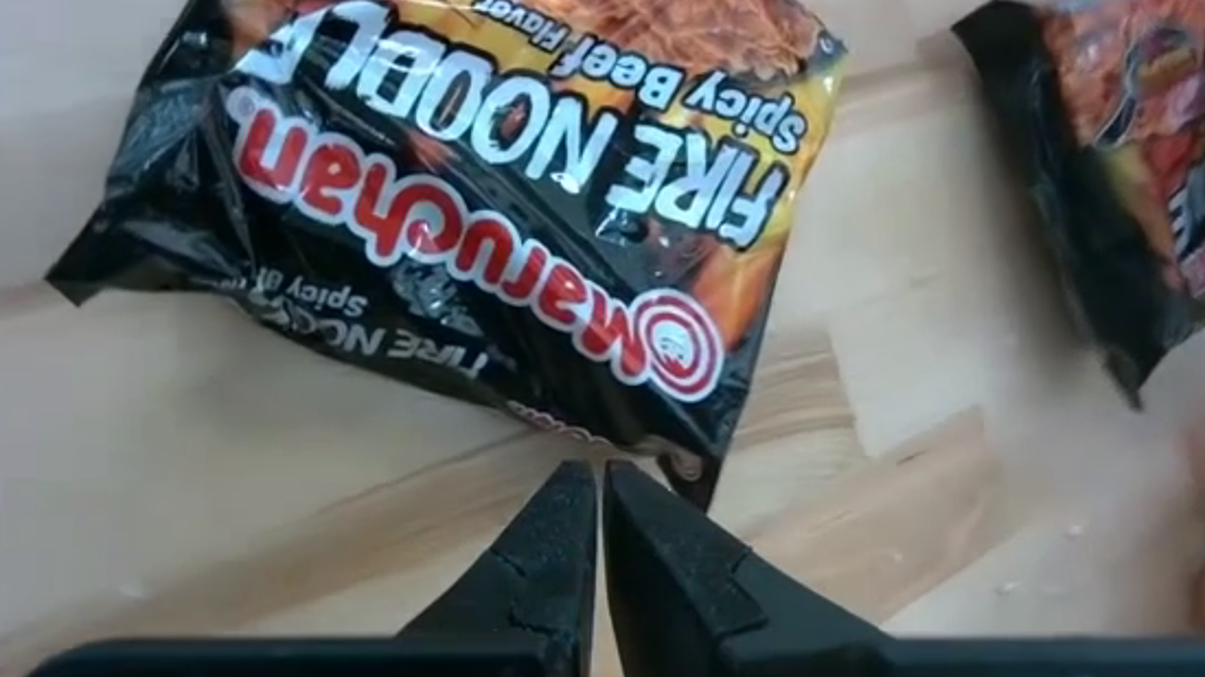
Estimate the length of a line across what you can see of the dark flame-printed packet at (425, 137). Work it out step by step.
Real size ≈ 12.1 cm
Endpoints: (159, 50), (782, 254)
Size in pixels = √((782 − 159)² + (254 − 50)²) = 656 px
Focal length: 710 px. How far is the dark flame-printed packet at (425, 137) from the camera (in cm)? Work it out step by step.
Distance from the camera = focal length × real size ÷ size in pixels = 710 × 12.1 ÷ 656 = 13.1 cm
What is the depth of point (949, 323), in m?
0.21
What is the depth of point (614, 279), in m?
0.13
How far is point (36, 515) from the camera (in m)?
0.12
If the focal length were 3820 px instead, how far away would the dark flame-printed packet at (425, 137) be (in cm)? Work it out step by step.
Distance from the camera = focal length × real size ÷ size in pixels = 3820 × 12.1 ÷ 656 = 70.5 cm
